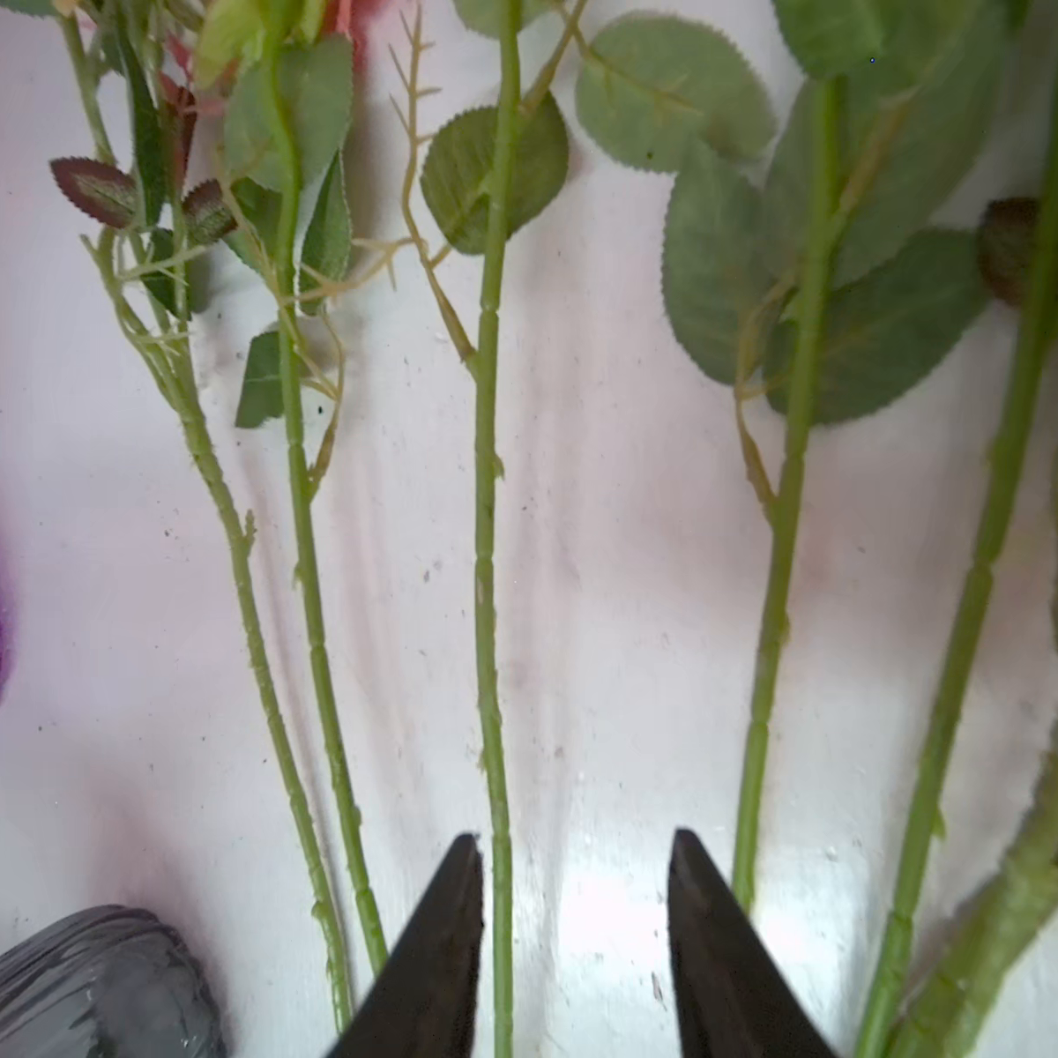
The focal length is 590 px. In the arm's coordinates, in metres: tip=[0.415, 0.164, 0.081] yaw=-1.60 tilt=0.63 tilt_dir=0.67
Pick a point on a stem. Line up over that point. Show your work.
Stem: at (823, 167)
Spot straight below the gripper: (664, 733)
Gap right in the image ≈ 0.040 m
Gap up in the image ≈ 0.117 m
Image right, in the arm's axes = (cos(yaw), sin(yaw)) = (cos(-1.60), sin(-1.60)) = (-0.029, -1.000)
Image up, in the arm's axes = (-sin(yaw), cos(yaw)) = (1.000, -0.029)
Move = gap right · image right + gap up · image up = 0.040 · (-0.029, -1.000) + 0.117 · (1.000, -0.029) = (0.116, -0.043) m
Target = tip + move = (0.415, 0.164) + (0.116, -0.043) = (0.531, 0.121) m
Length of the move = √(0.116² + (-0.043)²) = 0.124 m
Lined up already (within 0.02 m)? 0.124 ≥ 0.02, so no
